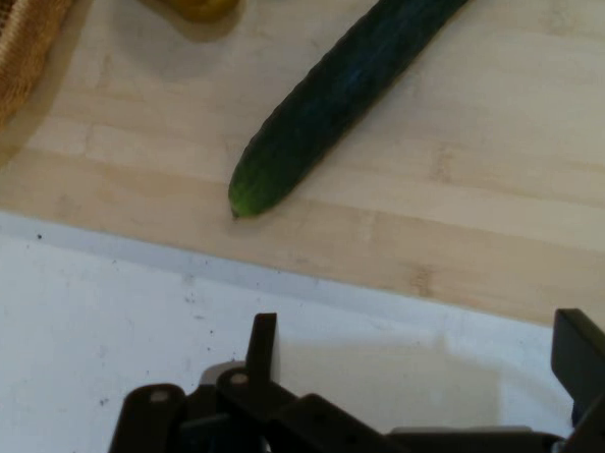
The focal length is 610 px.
Question: Checking: how far is the spot at (x=131, y=256) from my camera right now? [centimeters] Roughly is fine. Answer in a sentence.
Answer: In this image, the depth of the spot at (x=131, y=256) is roughly 42 centimeters.

Question: Has the spot at (x=564, y=212) got more than 20 centimeters of space between it and the camera? Reply YES or NO.
Answer: YES

Question: 70 centimeters — is the spot at (x=512, y=300) closer than that to the camera? Reply YES or NO.
Answer: YES

Question: How far from the camera would you say the spot at (x=315, y=7) is? [centimeters] Roughly is fine. Tell me briefly.
Answer: The depth at the spot at (x=315, y=7) is 40 centimeters.

